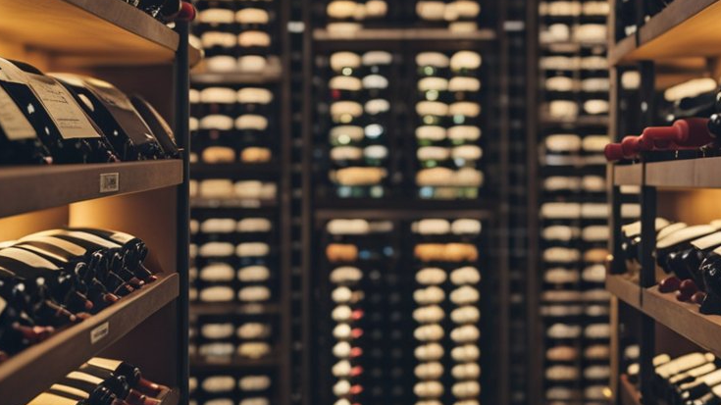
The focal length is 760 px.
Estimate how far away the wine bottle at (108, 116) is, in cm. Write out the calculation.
Edge pixels: (51, 74), (164, 156)
True size ≈ 31.4 cm
Size in the image = √((164 − 51)² + (156 − 74)²) = 140 px
Distance from the camera = focal length × true size / size in the image = 760 × 31.4 / 140 = 170.5 cm
